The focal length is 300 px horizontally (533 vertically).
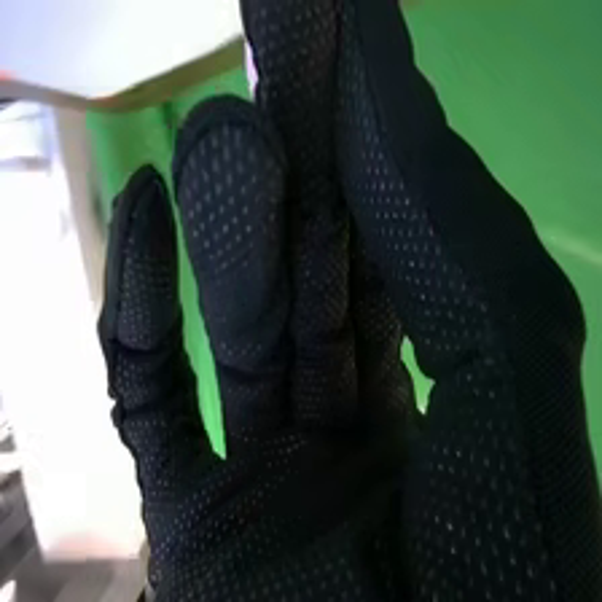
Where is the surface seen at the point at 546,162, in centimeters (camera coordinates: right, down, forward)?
(47.6, -15.0, 58.9)

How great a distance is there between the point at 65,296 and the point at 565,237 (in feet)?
11.437

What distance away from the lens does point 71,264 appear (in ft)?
8.986

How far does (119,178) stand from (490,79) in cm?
85.7

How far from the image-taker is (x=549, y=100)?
577mm

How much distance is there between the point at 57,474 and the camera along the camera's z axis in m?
3.062

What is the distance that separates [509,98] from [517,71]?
2.9cm

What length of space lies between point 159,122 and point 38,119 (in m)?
2.563

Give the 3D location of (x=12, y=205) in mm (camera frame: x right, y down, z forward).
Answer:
(-2553, -459, 2638)

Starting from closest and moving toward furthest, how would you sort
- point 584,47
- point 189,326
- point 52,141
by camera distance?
1. point 584,47
2. point 189,326
3. point 52,141

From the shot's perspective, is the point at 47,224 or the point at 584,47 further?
the point at 47,224

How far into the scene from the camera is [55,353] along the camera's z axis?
9.383ft

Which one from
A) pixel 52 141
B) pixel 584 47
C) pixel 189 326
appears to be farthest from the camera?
pixel 52 141

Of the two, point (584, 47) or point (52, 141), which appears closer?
point (584, 47)

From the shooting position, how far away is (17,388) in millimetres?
2937

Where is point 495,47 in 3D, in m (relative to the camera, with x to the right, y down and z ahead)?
(0.371, -0.274, 0.581)

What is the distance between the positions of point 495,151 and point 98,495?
3.721m

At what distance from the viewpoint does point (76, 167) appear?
2.683 metres

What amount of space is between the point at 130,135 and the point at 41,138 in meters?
2.516

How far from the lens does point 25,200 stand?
8.659 ft

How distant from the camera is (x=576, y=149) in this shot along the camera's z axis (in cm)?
57.9

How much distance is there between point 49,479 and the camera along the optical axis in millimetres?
3079

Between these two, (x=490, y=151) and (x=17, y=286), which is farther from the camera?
(x=17, y=286)
